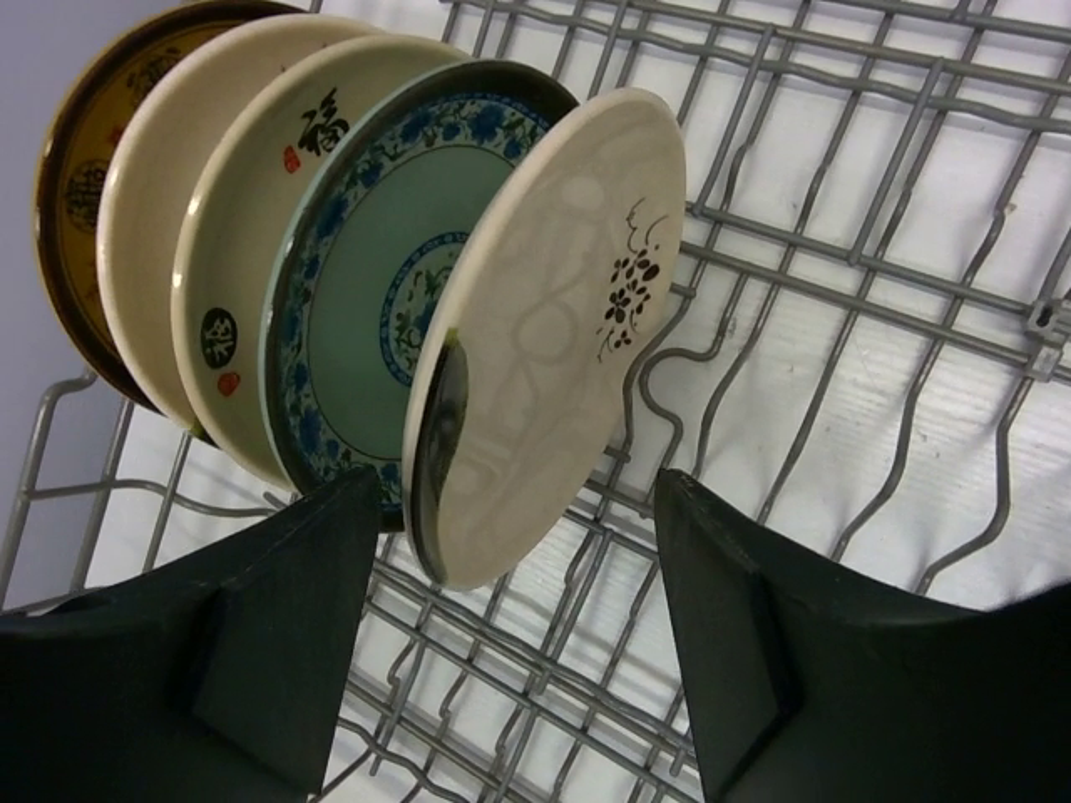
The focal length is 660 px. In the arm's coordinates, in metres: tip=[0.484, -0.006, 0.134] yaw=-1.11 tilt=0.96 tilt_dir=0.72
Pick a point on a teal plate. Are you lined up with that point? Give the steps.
Teal plate: at (389, 213)
Spot straight below the gripper: (632, 459)
Error right in the image ≈ -0.042 m
Error up in the image ≈ 0.071 m
Image right, in the arm's axes = (cos(yaw), sin(yaw)) = (cos(-1.11), sin(-1.11)) = (0.445, -0.896)
Image up, in the arm's axes = (-sin(yaw), cos(yaw)) = (0.896, 0.445)
Move = error right × image right + error up × image up = -0.042 × (0.445, -0.896) + 0.071 × (0.896, 0.445) = (0.045, 0.069) m
Goal = tip + move = (0.484, -0.006) + (0.045, 0.069) = (0.529, 0.063) m
Length of the move = √(0.045² + 0.069²) = 0.082 m
Lined up (within 0.02 m)? 0.082 ≥ 0.02, so no
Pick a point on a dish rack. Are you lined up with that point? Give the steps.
Dish rack: at (857, 372)
Spot straight below the gripper: (632, 459)
Error right in the image ≈ 0.083 m
Error up in the image ≈ 0.032 m
Image right, in the arm's axes = (cos(yaw), sin(yaw)) = (cos(-1.11), sin(-1.11)) = (0.445, -0.896)
Image up, in the arm's axes = (-sin(yaw), cos(yaw)) = (0.896, 0.445)
Move = error right × image right + error up × image up = 0.083 × (0.445, -0.896) + 0.032 × (0.896, 0.445) = (0.066, -0.060) m
Goal = tip + move = (0.484, -0.006) + (0.066, -0.060) = (0.550, -0.066) m
Length of the move = √(0.066² + (-0.060)²) = 0.089 m
Lined up (within 0.02 m)? 0.089 ≥ 0.02, so no
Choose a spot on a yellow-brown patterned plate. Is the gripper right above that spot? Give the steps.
Yellow-brown patterned plate: at (91, 121)
Spot straight below the gripper: (632, 459)
Error right in the image ≈ -0.123 m
Error up in the image ≈ 0.099 m
Image right, in the arm's axes = (cos(yaw), sin(yaw)) = (cos(-1.11), sin(-1.11)) = (0.445, -0.896)
Image up, in the arm's axes = (-sin(yaw), cos(yaw)) = (0.896, 0.445)
Move = error right × image right + error up × image up = -0.123 × (0.445, -0.896) + 0.099 × (0.896, 0.445) = (0.034, 0.154) m
Goal = tip + move = (0.484, -0.006) + (0.034, 0.154) = (0.518, 0.148) m
Length of the move = √(0.034² + 0.154²) = 0.158 m
Lined up (within 0.02 m)? 0.158 ≥ 0.02, so no
